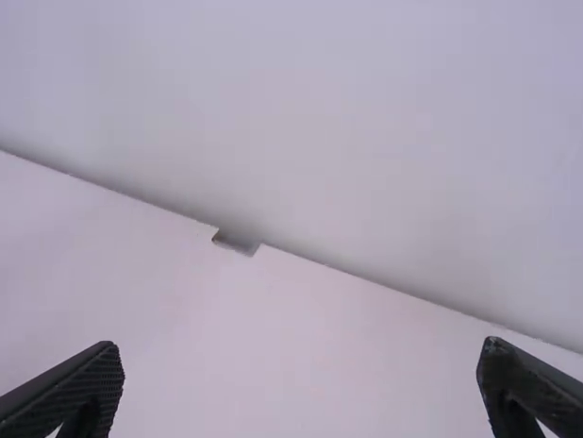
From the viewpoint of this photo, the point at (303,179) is 472 mm away.
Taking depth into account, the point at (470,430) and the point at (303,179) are 328 mm apart.
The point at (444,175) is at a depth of 404 mm.
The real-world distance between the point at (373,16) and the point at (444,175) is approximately 178 mm.
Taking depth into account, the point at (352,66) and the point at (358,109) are 45 mm apart.
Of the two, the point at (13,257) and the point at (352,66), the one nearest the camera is the point at (352,66).
